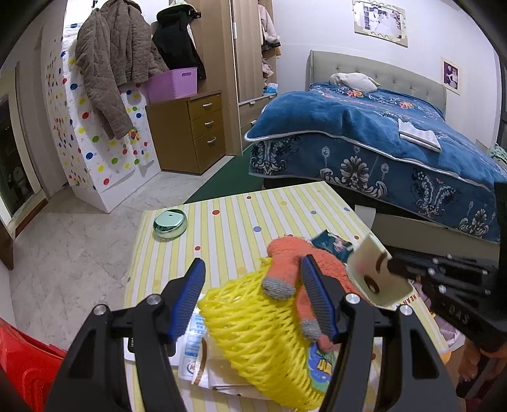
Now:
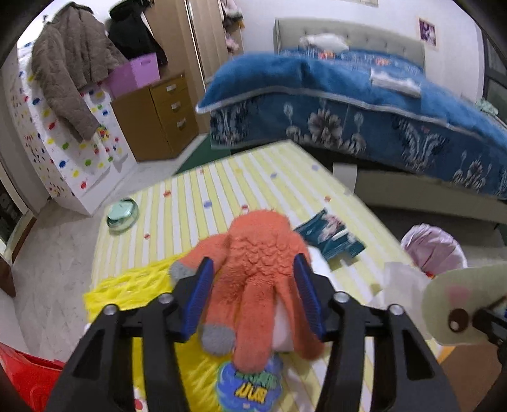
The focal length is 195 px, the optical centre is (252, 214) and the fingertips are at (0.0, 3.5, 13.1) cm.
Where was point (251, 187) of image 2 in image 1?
[295, 219]
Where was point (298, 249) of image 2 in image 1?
[344, 275]
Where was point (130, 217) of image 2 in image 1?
[180, 227]
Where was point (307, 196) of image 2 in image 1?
[340, 233]
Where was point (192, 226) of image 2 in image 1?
[244, 246]
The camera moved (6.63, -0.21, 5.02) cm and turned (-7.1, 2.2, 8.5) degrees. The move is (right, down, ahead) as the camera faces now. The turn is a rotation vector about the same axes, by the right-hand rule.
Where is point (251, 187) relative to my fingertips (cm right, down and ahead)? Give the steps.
Same point in image 1: (295, 219)
Lens distortion: small
With the camera's turn undone = (295, 219) rotated by (7.1, -2.2, -8.5) degrees = (286, 189)
Parallax in x = 286 - 251 = 35 px
Pixels from centre = 286 - 252 = 34 px
Depth = (focal length * move right - pixels from centre * move ahead) / parallax = (195 * 6.63 - 34 * 5.02) / 35 = (1292.85 - 170.68) / 35 = 1122.17 / 35 = 32.1 cm
Right of the camera = (x - centre x) * depth / focal length = (251 - 252) * 32.1 / 195 = -0.2 cm
Down from the camera = (y - centre y) * depth / focal length = (187 - 214) * 32.1 / 195 = -4.4 cm
Offset = (right, down, depth) - fingertips = (-0.2, -4.4, 32.1) - (0.0, 3.5, 13.1) = (-0.2, -7.9, 19.0) cm
If I closed now, would that point be between the fingertips? no
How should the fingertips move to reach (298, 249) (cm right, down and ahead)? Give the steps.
Same point in image 1: (344, 275)
Lens distortion: too large to triangulate
Depth by eye ≈ 14.0 cm
Right of the camera = (x - centre x) * depth / focal length = (298 - 252) * 14.0 / 195 = 3.3 cm
Down from the camera = (y - centre y) * depth / focal length = (249 - 214) * 14.0 / 195 = 2.5 cm
Offset = (right, down, depth) - fingertips = (3.3, 2.5, 14.0) - (0.0, 3.5, 13.1) = (3.3, -1.0, 0.9) cm
If I closed now, would that point be between the fingertips? maybe
